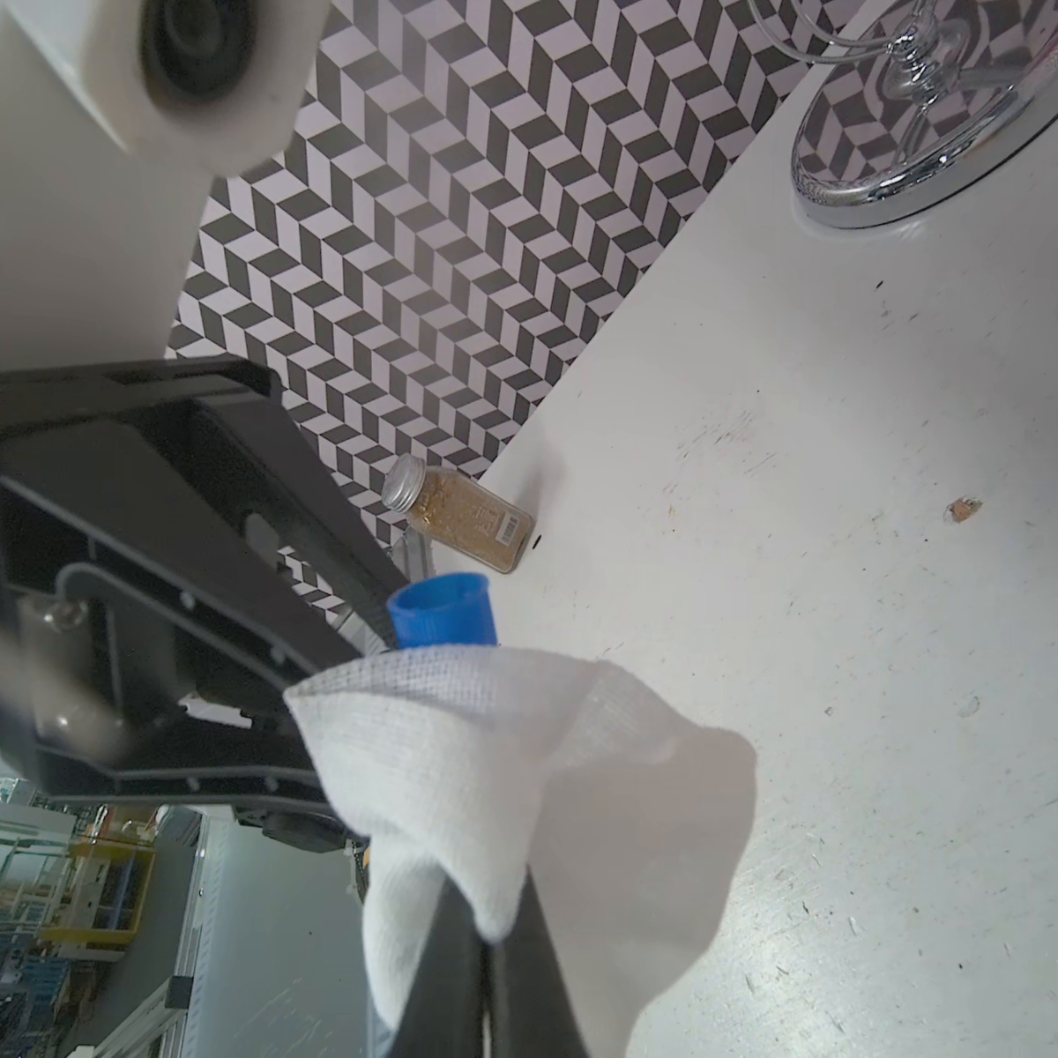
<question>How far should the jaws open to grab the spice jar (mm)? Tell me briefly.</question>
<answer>Probably around 49 millimeters.</answer>
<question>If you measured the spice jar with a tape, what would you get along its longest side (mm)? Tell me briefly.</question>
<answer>119 millimeters or so.</answer>
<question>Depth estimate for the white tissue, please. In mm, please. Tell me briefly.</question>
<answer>I'd say 82 millimeters.</answer>
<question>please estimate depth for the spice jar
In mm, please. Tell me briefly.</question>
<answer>Its depth is about 436 millimeters.</answer>
